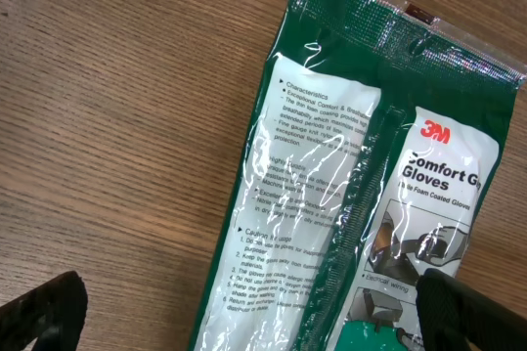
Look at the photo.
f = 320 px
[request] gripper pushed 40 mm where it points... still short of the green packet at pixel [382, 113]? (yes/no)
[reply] yes
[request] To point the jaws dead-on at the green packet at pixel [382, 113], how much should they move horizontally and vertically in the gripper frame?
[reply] Go 63 mm right and 33 mm up.
